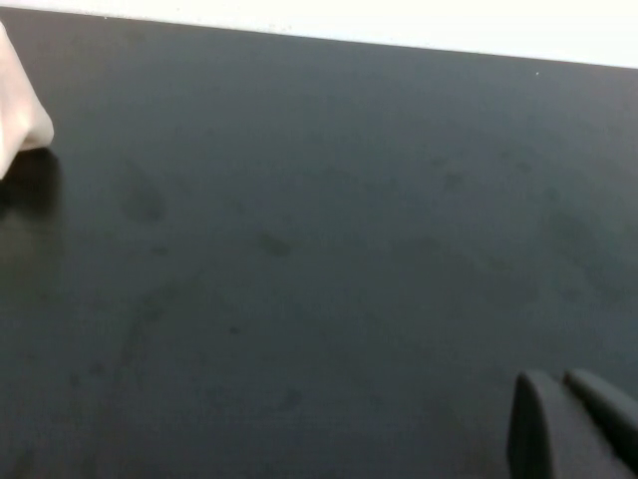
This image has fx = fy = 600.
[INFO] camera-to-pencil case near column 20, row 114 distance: 34.5 cm.
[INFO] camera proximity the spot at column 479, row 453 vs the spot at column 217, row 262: The spot at column 479, row 453.
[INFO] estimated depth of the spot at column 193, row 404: 25.3 cm.
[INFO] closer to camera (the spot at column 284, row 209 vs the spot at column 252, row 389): The spot at column 252, row 389.
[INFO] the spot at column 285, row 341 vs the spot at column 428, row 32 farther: The spot at column 428, row 32.
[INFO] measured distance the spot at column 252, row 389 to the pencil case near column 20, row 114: 21.4 cm.
